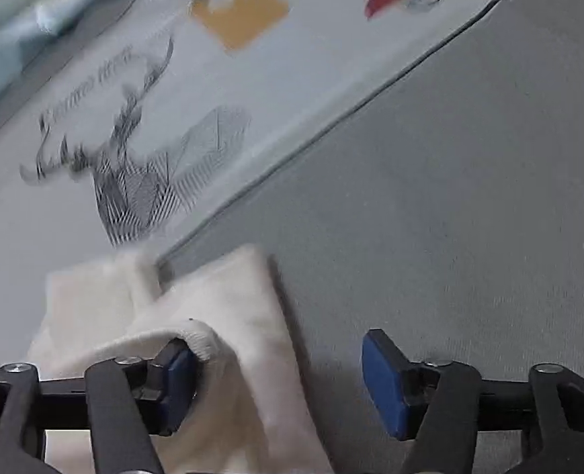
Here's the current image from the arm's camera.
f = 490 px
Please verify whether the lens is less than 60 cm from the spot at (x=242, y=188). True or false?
true
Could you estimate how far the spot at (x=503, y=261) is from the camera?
Maybe 21.2 cm.
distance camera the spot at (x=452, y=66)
Looks like 27.8 cm.
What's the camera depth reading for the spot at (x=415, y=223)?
Roughly 24.1 cm from the viewpoint.
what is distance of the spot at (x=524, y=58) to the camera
I'd estimate 25.9 cm.
